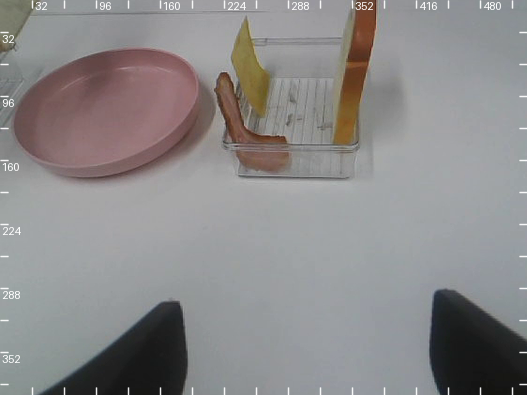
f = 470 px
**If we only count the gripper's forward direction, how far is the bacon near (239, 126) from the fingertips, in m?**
Approximately 0.367 meters.

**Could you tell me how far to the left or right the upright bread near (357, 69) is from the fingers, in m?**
0.054 meters right to line up with the upright bread near (357, 69).

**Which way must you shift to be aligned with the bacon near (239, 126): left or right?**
Pretty sure it's left.

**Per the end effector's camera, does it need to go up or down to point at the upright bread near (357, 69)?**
Up.

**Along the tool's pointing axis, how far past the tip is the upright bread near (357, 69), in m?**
About 0.343 meters along the axis.

